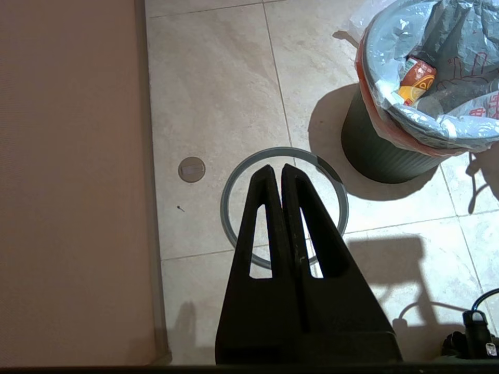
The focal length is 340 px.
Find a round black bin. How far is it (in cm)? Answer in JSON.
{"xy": [390, 164], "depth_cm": 60.7}
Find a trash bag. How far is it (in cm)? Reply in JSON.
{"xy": [482, 39], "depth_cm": 51.8}
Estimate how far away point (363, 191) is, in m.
0.696
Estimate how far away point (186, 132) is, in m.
0.747
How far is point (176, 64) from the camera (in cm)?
80.7
